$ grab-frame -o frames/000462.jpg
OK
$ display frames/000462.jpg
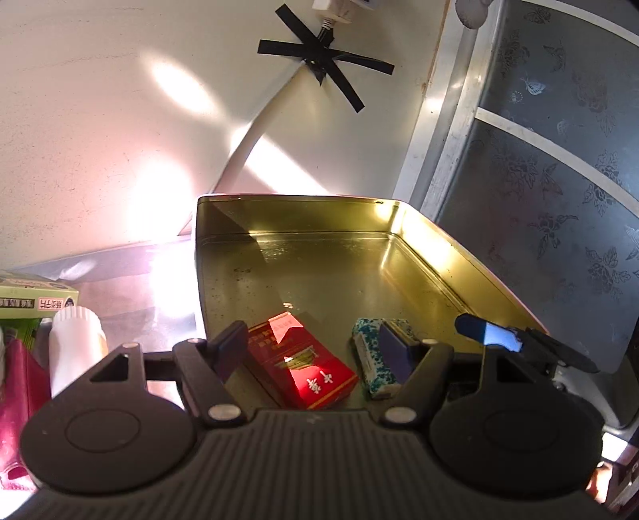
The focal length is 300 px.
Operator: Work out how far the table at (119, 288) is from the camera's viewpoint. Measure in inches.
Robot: about 10.7 inches
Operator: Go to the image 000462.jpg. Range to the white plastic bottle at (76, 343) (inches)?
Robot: about 6.0 inches
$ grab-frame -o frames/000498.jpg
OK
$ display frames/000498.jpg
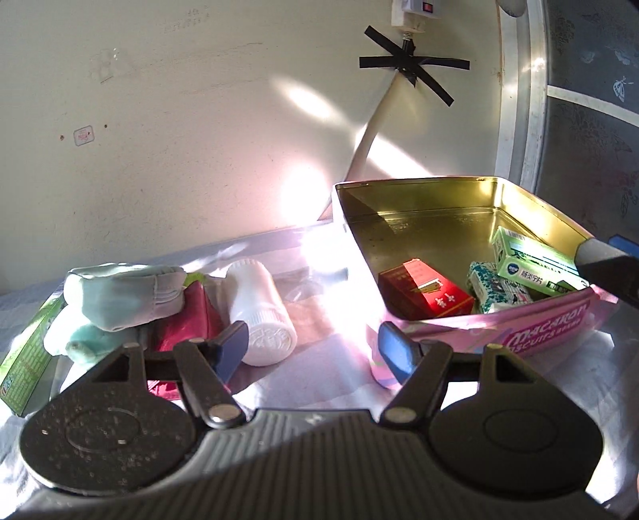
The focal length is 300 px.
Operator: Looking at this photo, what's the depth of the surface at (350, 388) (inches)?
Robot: about 8.6 inches
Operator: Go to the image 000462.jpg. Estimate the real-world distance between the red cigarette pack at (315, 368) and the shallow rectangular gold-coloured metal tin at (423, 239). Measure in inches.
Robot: about 11.1 inches
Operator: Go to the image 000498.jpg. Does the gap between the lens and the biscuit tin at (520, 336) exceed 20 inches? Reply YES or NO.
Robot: NO
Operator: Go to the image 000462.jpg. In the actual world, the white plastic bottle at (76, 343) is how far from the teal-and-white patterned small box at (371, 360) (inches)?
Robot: about 9.0 inches
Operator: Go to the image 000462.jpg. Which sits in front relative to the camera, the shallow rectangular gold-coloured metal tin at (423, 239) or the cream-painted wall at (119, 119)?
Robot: the cream-painted wall
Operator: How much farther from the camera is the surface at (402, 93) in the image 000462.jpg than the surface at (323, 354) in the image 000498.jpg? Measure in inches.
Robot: 8.2 inches
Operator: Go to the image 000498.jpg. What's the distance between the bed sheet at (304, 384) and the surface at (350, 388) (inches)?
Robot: about 1.5 inches
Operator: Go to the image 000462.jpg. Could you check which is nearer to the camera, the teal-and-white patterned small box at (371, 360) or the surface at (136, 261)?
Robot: the teal-and-white patterned small box at (371, 360)
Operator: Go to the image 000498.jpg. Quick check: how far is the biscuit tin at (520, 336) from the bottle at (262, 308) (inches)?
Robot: about 8.3 inches
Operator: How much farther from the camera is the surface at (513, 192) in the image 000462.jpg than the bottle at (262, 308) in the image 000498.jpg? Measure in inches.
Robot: 8.2 inches
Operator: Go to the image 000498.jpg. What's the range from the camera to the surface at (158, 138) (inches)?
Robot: about 14.0 inches
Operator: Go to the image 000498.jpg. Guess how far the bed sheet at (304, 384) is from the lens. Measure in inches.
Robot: about 8.9 inches
